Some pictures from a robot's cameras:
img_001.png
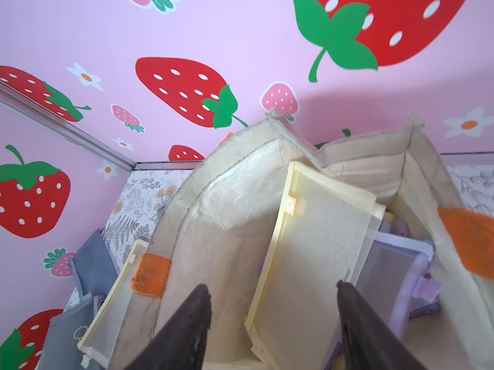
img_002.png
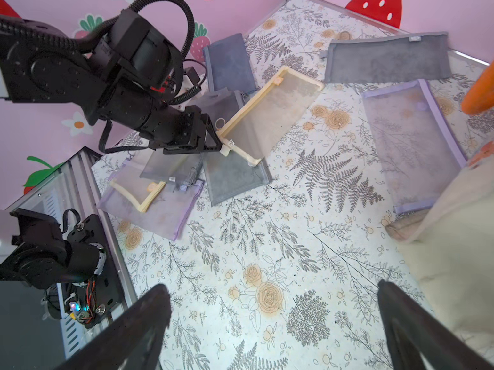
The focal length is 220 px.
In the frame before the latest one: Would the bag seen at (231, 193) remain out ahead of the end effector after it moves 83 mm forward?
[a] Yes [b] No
a
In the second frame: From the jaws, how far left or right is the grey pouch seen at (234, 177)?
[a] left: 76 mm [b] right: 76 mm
a
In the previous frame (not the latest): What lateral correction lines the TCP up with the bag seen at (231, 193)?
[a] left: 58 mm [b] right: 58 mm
a
